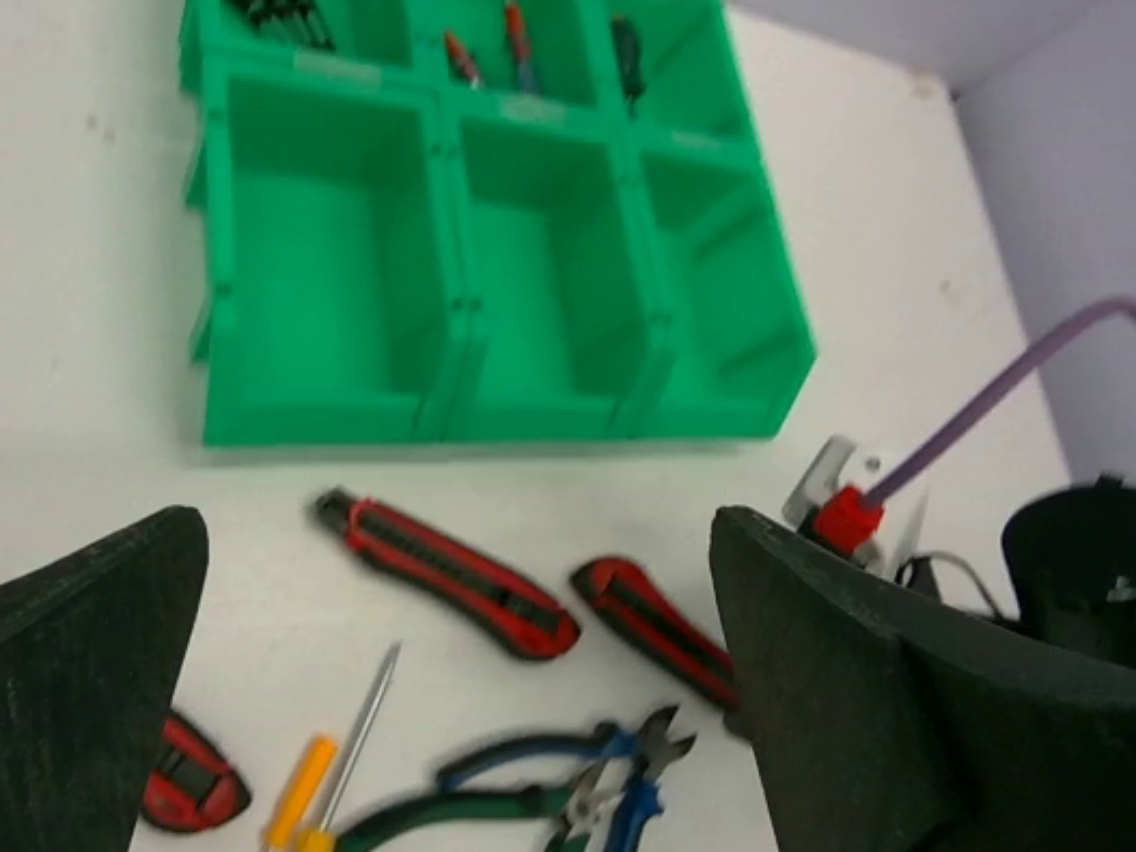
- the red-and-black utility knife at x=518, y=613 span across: 1.2 inches
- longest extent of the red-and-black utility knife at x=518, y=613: 6.0 inches
